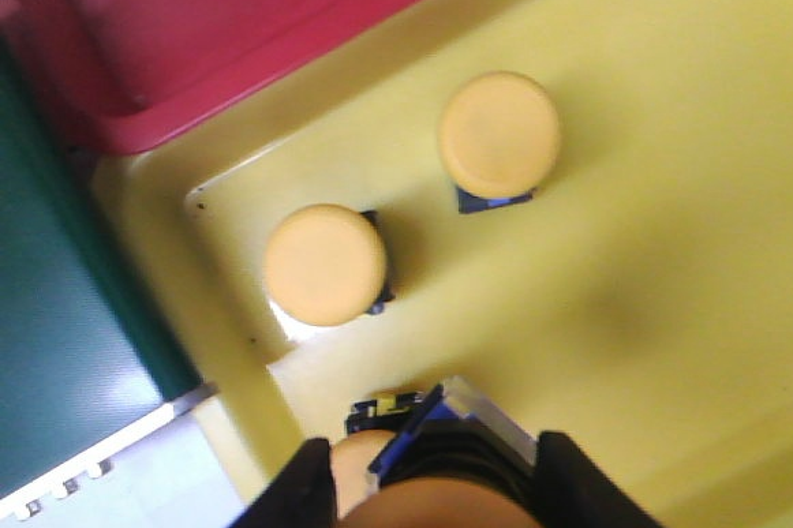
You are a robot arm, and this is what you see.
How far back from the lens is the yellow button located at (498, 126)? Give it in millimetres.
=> I'd say 207 mm.
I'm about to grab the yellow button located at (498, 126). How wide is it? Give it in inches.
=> 1.4 in wide.
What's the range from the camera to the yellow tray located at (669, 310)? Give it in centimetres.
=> 28.3 cm from the camera.
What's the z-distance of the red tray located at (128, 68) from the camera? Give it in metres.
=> 0.278 m from the camera.
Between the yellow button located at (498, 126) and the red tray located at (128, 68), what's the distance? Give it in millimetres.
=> Looks like 167 mm.
